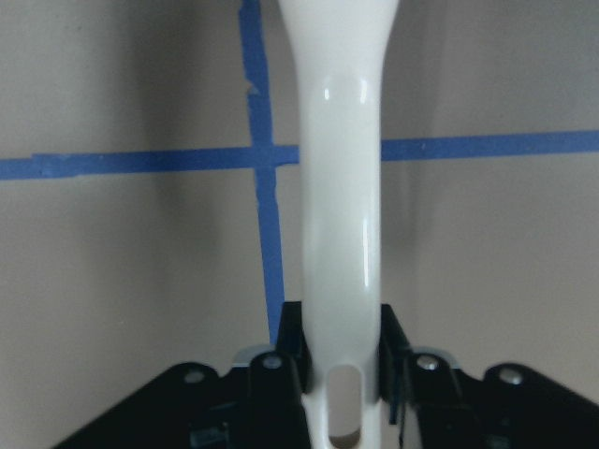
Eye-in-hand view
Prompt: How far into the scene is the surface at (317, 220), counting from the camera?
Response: approximately 126 mm

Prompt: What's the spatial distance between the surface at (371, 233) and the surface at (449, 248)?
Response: approximately 106 mm

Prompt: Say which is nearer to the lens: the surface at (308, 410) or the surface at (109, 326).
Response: the surface at (308, 410)

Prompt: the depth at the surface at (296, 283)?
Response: approximately 226 mm

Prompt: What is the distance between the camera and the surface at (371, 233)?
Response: approximately 127 mm

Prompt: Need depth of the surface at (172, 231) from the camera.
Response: approximately 211 mm

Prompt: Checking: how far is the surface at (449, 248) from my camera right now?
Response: approximately 218 mm

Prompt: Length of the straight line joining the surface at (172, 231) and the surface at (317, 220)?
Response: approximately 109 mm

